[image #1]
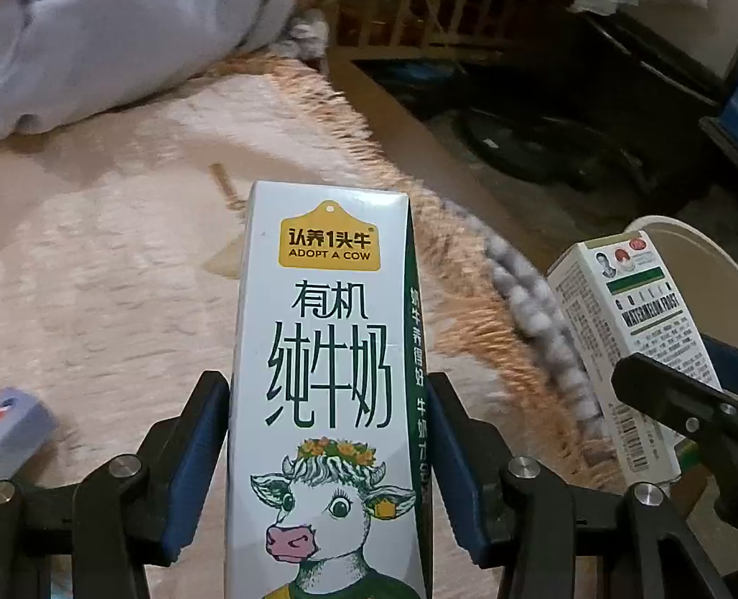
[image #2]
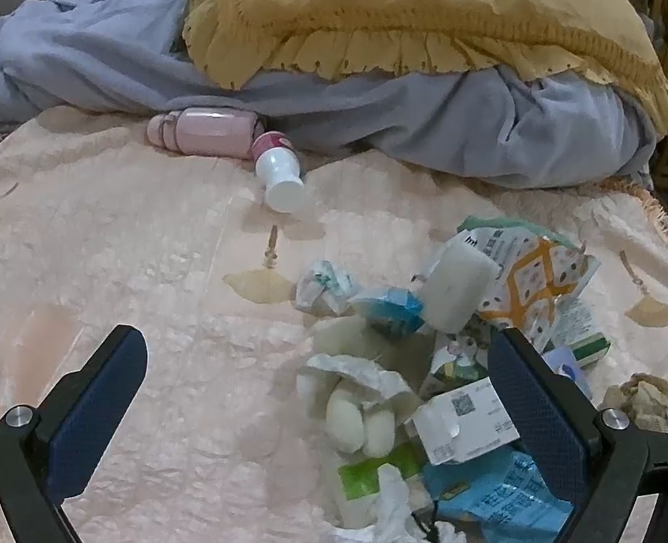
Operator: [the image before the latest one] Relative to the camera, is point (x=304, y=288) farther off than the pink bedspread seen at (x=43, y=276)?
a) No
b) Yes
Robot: a
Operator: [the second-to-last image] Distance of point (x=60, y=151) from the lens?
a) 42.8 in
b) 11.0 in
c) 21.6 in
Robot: b
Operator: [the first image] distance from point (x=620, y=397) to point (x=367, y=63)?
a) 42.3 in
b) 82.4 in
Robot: a
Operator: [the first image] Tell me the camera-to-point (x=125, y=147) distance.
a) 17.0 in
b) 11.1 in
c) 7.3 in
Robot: b
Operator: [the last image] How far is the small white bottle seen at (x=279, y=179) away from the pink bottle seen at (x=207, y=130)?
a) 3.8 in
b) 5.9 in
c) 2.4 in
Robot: b
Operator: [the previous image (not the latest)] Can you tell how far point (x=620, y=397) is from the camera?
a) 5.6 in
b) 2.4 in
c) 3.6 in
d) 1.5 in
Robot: a
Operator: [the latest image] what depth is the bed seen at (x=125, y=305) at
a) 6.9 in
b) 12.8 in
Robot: b
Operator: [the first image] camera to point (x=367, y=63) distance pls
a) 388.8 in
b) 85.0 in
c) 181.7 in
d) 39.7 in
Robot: d
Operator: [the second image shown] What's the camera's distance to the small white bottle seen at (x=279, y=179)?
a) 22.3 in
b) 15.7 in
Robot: b
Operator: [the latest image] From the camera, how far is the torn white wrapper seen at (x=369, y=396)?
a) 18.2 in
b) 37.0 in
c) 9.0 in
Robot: c
